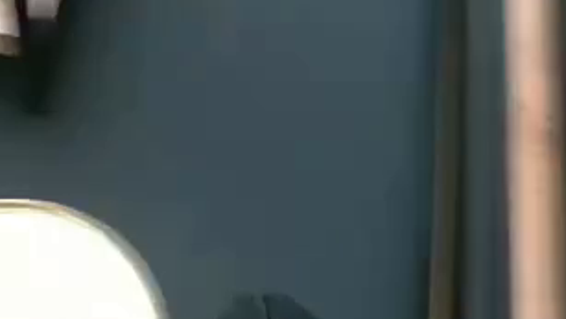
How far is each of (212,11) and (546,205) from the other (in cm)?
16.2

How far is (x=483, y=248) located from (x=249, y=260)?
89 mm

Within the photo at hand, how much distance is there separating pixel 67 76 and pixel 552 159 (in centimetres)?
20.6

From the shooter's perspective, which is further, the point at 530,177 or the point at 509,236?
the point at 530,177

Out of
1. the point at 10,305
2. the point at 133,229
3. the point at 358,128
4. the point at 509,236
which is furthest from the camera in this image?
the point at 358,128

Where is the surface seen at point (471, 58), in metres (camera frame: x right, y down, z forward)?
(0.080, -0.043, 0.275)

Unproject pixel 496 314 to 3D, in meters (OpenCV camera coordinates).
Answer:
(0.077, 0.057, 0.223)

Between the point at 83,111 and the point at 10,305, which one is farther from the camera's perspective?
the point at 83,111

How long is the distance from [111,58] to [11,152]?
5.7 centimetres

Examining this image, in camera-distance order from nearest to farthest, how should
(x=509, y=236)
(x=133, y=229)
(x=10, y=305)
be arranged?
(x=10, y=305) < (x=133, y=229) < (x=509, y=236)

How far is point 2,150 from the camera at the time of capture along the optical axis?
0.694 ft

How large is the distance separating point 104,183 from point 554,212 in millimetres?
182

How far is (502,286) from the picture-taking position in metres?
0.23

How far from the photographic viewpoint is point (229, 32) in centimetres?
26.4

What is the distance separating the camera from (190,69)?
250mm

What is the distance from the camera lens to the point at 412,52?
28.7 centimetres

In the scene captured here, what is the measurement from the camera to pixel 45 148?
217 mm

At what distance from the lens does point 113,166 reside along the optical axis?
221 mm

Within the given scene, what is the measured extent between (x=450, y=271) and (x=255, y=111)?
0.329 ft

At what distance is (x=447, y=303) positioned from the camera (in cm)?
23.1

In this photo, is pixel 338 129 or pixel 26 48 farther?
pixel 338 129

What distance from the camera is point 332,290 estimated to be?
224 millimetres

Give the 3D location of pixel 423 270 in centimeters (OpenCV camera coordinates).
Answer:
(5.4, 4.4, 23.9)
